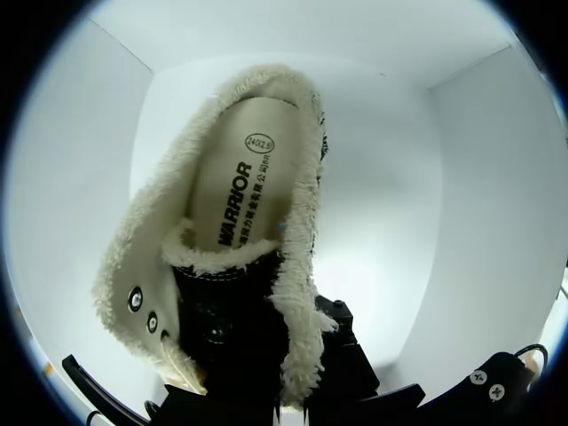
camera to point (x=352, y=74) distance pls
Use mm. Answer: 115 millimeters
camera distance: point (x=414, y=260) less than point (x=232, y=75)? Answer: no
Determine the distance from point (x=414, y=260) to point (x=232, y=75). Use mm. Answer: 214 millimeters
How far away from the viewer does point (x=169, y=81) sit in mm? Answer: 102 millimeters
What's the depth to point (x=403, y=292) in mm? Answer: 142 millimeters
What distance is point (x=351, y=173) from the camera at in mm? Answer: 125 millimeters
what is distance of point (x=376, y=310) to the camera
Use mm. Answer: 141 millimeters
